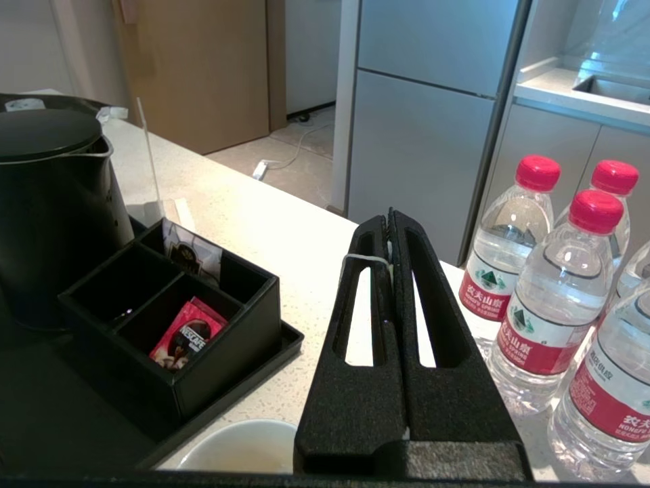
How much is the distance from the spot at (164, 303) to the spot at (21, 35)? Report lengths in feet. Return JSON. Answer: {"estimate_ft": 6.8}
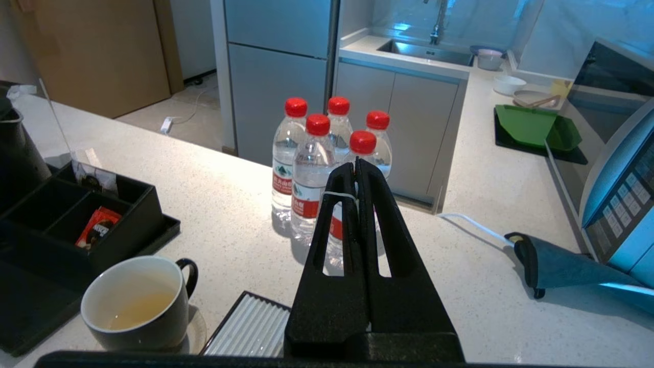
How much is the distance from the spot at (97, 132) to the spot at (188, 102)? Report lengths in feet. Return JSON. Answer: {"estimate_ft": 7.5}
